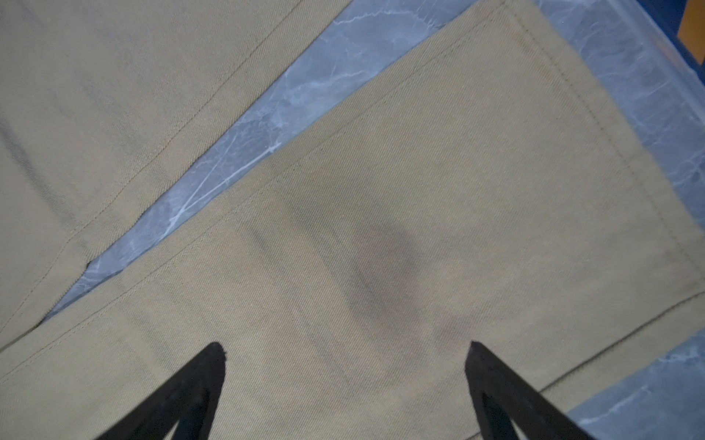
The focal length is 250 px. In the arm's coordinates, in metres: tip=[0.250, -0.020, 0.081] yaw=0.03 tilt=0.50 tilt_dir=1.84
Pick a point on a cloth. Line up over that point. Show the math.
Cloth: at (471, 206)
Where the gripper would land: (360, 297)
Error right in the image ≈ 0.071 m
Error up in the image ≈ 0.058 m
Image right, in the arm's axes = (cos(yaw), sin(yaw)) = (cos(0.03), sin(0.03)) = (1.000, 0.030)
Image up, in the arm's axes = (-sin(yaw), cos(yaw)) = (-0.030, 1.000)
Move = error right × image right + error up × image up = 0.071 × (1.000, 0.030) + 0.058 × (-0.030, 1.000) = (0.069, 0.060) m
Target = tip + move = (0.250, -0.020) + (0.069, 0.060) = (0.319, 0.040) m
Length of the move = √(0.069² + 0.060²) = 0.091 m
Already lined up (within 0.02 m)? 0.091 ≥ 0.02, so no
